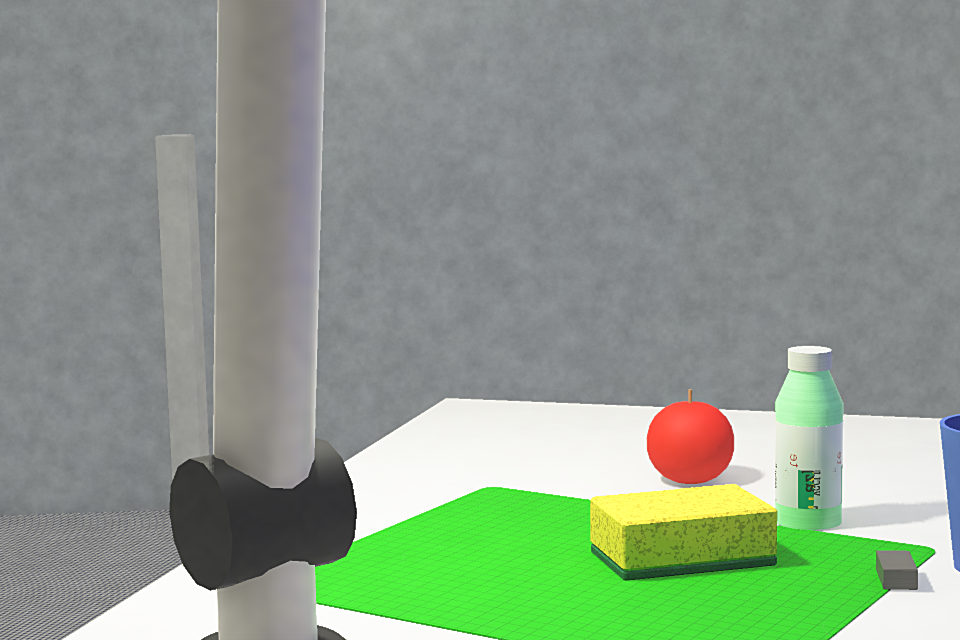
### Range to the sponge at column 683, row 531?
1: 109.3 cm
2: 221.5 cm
1

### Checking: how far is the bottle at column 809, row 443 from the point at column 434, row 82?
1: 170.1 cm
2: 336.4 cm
2

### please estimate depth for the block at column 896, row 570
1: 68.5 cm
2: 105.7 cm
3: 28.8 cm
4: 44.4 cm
2

